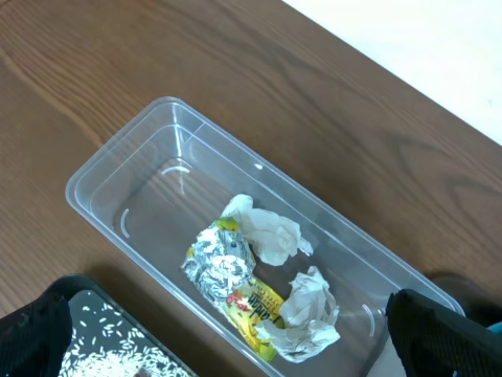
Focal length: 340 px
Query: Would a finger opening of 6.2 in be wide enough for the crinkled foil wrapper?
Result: yes
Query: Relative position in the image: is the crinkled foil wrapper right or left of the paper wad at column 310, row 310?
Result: left
